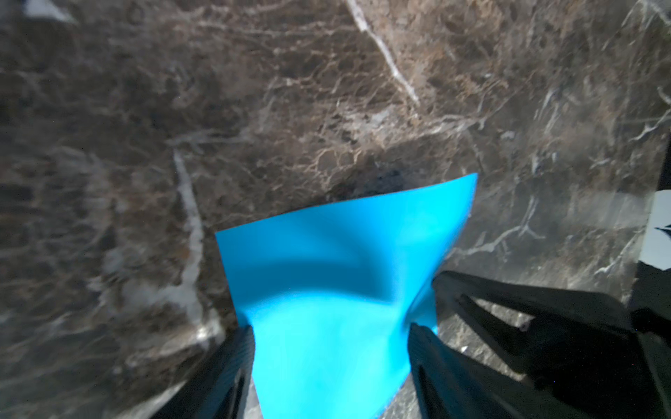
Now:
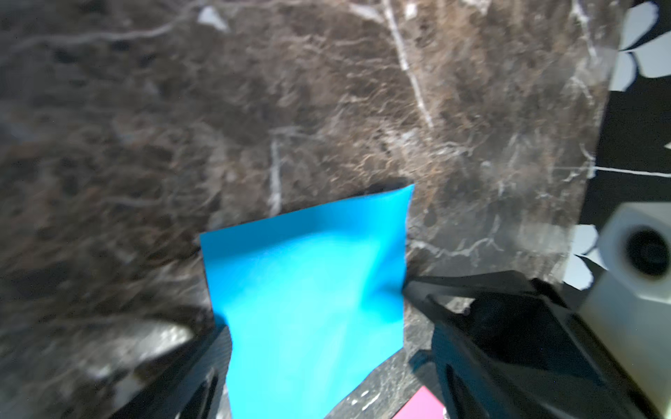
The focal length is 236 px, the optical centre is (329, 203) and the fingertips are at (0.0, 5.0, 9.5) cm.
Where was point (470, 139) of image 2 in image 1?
[480, 106]
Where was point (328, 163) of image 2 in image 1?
[264, 169]
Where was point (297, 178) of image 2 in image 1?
[221, 194]
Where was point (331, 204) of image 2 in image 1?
[276, 218]
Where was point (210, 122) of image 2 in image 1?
[76, 143]
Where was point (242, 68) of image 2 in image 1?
[108, 67]
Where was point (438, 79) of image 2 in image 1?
[419, 34]
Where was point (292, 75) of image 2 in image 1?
[187, 65]
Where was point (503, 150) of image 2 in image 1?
[534, 113]
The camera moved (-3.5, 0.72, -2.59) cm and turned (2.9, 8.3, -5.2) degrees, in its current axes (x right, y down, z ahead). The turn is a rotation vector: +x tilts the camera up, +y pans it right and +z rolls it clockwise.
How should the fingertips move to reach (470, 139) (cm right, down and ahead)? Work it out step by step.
Match in image 1: (480, 106)
Lens distortion: small
With the camera's turn undone = (480, 106) rotated by (-2.9, -8.3, 5.2) degrees = (440, 138)
Disparity in x = 440 - 470 = -30 px
Pixels from centre = 440 - 329 = 111 px
Depth = (focal length * move right - pixels from centre * move ahead) / disparity = (236 * (-3.5) - 111 * (-2.59)) / (-30) = (-826 - (-287.49)) / (-30) = -538.51 / (-30) = 18.0 cm
Right of the camera ~ 10.8 cm
Down from the camera ~ -4.6 cm
Offset = (right, down, depth) - fingertips = (10.8, -4.6, 18.0) - (0.0, 5.0, 9.5) = (10.8, -9.6, 8.5) cm
Between the fingers? no
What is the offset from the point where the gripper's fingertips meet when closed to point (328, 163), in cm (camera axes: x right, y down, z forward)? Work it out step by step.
Match in image 1: (264, 169)
Lens distortion: small
With the camera's turn undone = (264, 169) rotated by (-2.9, -8.3, 5.2) degrees = (229, 172)
Disparity in x = 229 - 328 = -99 px
Pixels from centre = 229 - 329 = -100 px
Depth = (focal length * move right - pixels from centre * move ahead) / disparity = (236 * (-3.5) - (-100) * (-2.59)) / (-99) = (-826 - 259) / (-99) = -1085 / (-99) = 11.0 cm
Right of the camera ~ -0.1 cm
Down from the camera ~ -1.7 cm
Offset = (right, down, depth) - fingertips = (-0.1, -1.7, 11.0) - (0.0, 5.0, 9.5) = (-0.1, -6.7, 1.5) cm
Between the fingers? no
